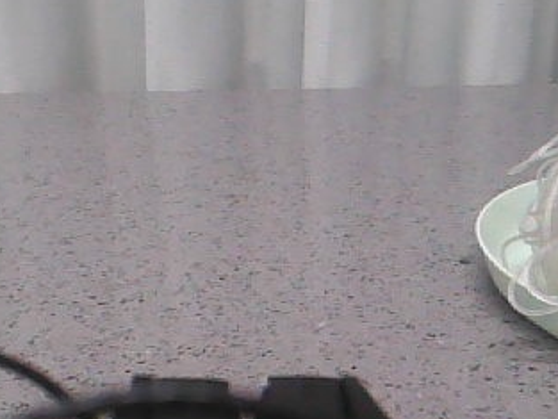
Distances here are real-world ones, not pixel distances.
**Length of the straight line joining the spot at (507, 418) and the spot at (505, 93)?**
17.6 in

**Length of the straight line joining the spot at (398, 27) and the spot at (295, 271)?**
16.0 in

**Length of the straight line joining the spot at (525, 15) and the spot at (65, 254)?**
17.9 in

